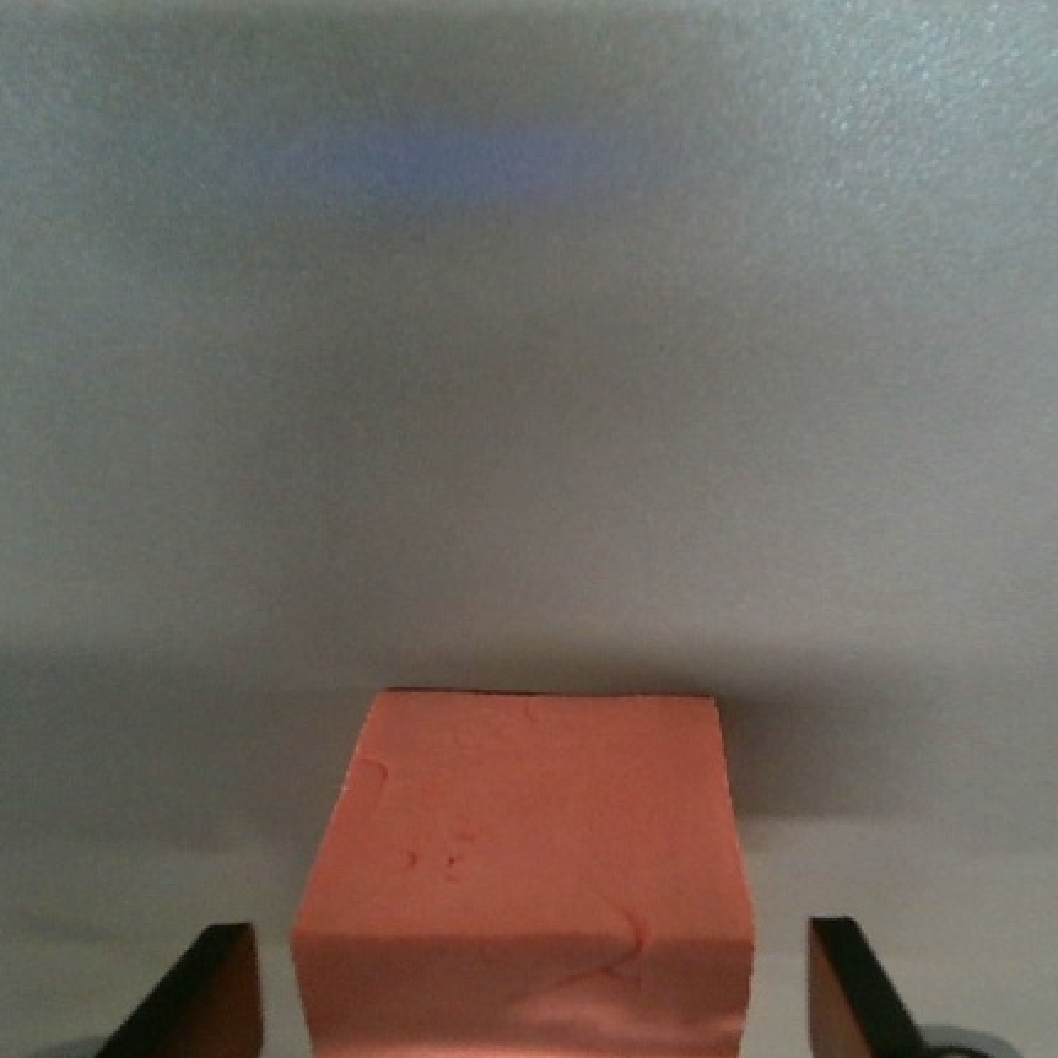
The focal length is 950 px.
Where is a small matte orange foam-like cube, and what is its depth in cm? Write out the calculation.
Position in the image: (524, 938)
Opposite edges: (293, 935), (752, 935)
Apparent size = 752 - 293 = 459 px
Actual size: about 6.2 cm
Distance = focal length * actual size / apparent size = 950 * 6.2 / 459 = 12.8 cm
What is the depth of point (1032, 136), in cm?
13.3
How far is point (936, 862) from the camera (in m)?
0.195
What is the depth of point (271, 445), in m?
0.157
